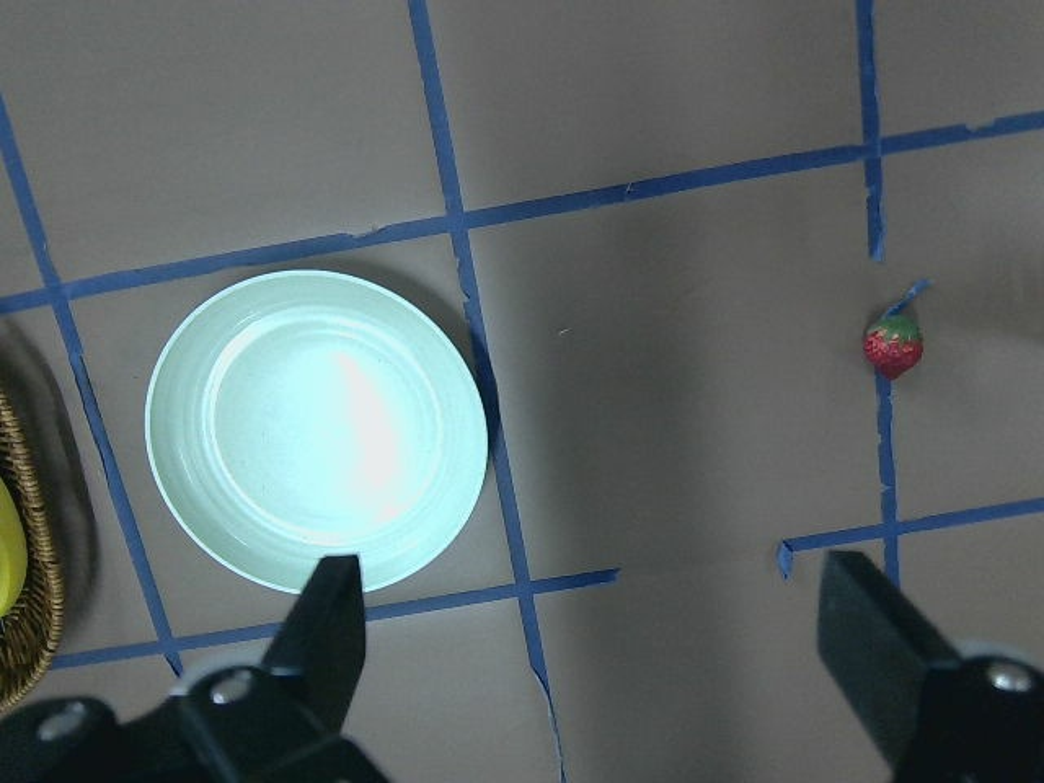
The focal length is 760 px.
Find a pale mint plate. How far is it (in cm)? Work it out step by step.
Location: (317, 423)
Opposite edges: (145, 434), (485, 427)
Size in pixels = sqrt((485 - 145)**2 + (434 - 427)**2) = 340 px
Physical size ~ 19.6 cm
Depth = focal length * physical size / size in pixels = 760 * 19.6 / 340 = 43.8 cm
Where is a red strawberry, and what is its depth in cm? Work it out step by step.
Location: (893, 346)
Opposite edges: (873, 362), (916, 324)
Size in pixels = sqrt((916 - 873)**2 + (362 - 324)**2) = 57 px
Physical size ~ 3.1 cm
Depth = focal length * physical size / size in pixels = 760 * 3.1 / 57 = 41.3 cm
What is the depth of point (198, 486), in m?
0.458
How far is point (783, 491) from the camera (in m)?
0.483
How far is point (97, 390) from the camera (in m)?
0.458
